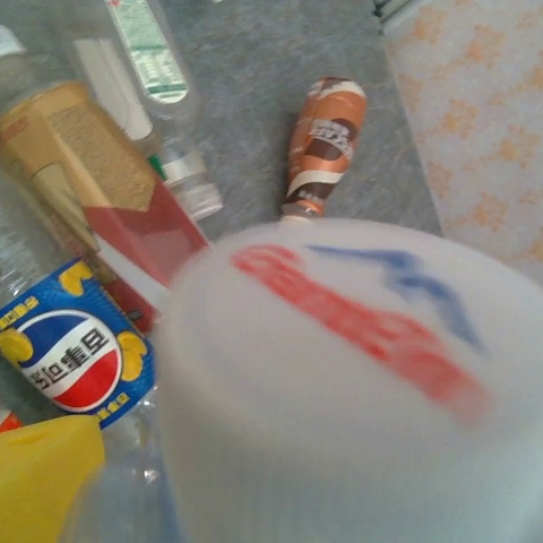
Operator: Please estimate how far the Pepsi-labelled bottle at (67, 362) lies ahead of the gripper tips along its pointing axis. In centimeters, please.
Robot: 10.3 centimeters or so.
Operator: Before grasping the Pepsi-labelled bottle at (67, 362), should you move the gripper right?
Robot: No
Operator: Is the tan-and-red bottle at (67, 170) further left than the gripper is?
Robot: Yes
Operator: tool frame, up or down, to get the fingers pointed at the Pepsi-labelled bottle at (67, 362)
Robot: It's down in the gripper's frame.
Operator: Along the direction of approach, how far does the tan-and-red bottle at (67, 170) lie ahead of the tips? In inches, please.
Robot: 6.2 inches ahead.
